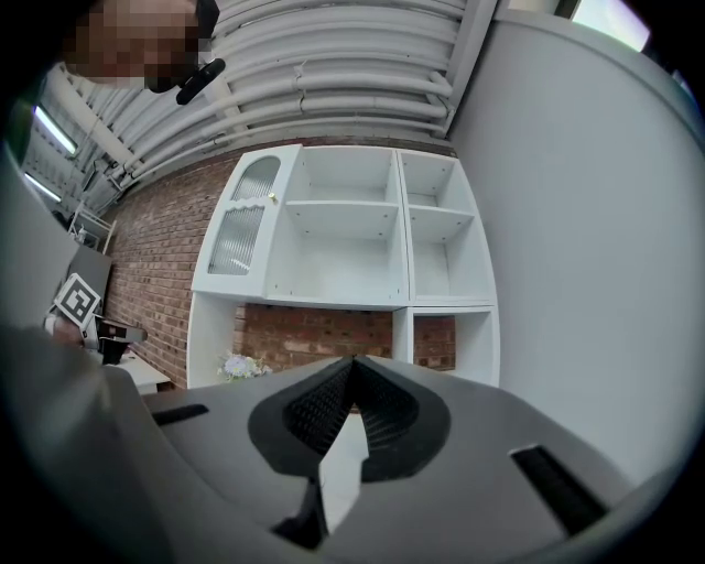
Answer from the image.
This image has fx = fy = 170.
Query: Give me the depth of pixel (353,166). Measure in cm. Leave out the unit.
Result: 71.9
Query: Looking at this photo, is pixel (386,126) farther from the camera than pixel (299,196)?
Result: yes
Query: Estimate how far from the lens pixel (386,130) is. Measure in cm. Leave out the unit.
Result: 115.7
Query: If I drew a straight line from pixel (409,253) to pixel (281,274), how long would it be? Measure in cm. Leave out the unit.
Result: 43.2
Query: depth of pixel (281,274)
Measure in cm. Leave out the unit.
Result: 55.4
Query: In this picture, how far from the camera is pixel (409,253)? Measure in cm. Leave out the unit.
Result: 49.6
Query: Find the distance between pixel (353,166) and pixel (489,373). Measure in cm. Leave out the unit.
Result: 100.2
